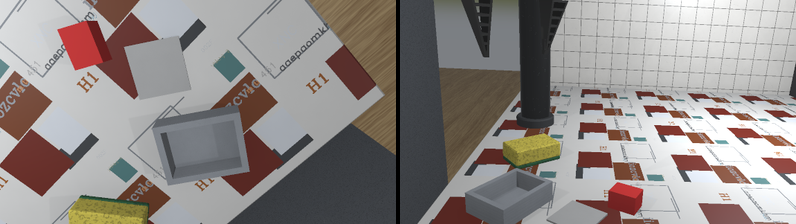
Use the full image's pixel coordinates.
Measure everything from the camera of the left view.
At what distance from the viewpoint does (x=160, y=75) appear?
318 mm

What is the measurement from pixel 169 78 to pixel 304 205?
0.597 m

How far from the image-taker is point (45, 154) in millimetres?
358

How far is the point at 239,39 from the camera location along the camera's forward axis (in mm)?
304

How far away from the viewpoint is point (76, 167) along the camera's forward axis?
14.21 inches

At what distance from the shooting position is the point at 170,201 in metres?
0.369

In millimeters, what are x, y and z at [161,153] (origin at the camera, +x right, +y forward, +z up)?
(-40, 316, -47)

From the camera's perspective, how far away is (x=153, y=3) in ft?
0.979

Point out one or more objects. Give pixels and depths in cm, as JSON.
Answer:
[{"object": "tray", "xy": [201, 145], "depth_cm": 34.0}, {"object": "block", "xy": [85, 44], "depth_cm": 28.8}, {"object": "tile", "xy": [158, 67], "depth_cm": 31.6}]

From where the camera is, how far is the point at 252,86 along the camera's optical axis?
1.044 feet

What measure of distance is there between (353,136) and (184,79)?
660 mm

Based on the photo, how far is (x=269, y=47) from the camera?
0.305 meters

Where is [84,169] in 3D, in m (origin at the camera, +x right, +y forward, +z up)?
(-0.142, 0.362, -0.073)
